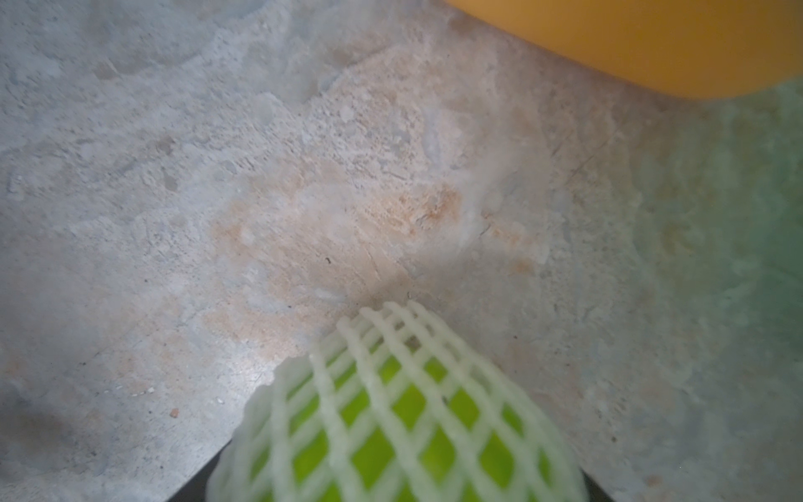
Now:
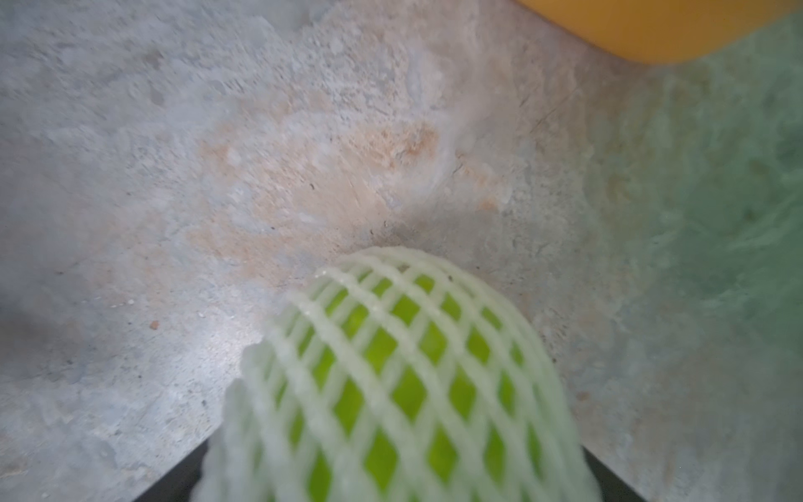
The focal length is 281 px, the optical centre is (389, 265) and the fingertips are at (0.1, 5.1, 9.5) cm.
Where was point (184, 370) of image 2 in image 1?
[205, 459]
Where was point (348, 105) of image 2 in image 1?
[362, 173]
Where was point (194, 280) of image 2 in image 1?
[212, 365]
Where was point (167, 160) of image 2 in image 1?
[182, 244]
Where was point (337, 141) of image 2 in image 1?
[352, 211]
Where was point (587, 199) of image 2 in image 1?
[639, 253]
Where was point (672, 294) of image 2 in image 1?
[756, 357]
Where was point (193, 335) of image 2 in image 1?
[214, 422]
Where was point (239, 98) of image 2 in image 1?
[250, 176]
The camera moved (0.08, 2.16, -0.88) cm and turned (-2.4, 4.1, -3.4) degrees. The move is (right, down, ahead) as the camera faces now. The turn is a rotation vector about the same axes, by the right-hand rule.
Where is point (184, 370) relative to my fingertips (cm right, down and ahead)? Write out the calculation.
Same point in image 1: (205, 459)
Lens distortion: small
With the camera's turn undone = (205, 459) rotated by (2.4, -4.1, 3.4) degrees = (169, 440)
Disparity in y = 440 − 370 = 70 px
Pixels from centre = 440 − 265 = 175 px
Depth = (focal length × move down − pixels from centre × move ahead) / disparity = (281 × 2.16 − 175 × (-0.88)) / 70 = (606.96 − (-154)) / 70 = 760.96 / 70 = 10.9 cm
Right of the camera ≈ -7.9 cm
Down from the camera ≈ 3.8 cm
From the fingertips = (right, down, depth) − fingertips = (-7.9, 3.8, 10.9) − (0.1, 5.1, 9.5) = (-8.0, -1.3, 1.4) cm
Between the fingers? no
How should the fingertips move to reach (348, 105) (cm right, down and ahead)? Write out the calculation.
Same point in image 1: (362, 173)
Lens distortion: small, but non-square pixels can throw off triangulation
Depth by eye ≈ 10.9 cm
Right of the camera ≈ -1.6 cm
Down from the camera ≈ -5.8 cm
From the fingertips = (right, down, depth) − fingertips = (-1.6, -5.8, 10.9) − (0.1, 5.1, 9.5) = (-1.7, -10.9, 1.4) cm
Between the fingers? no
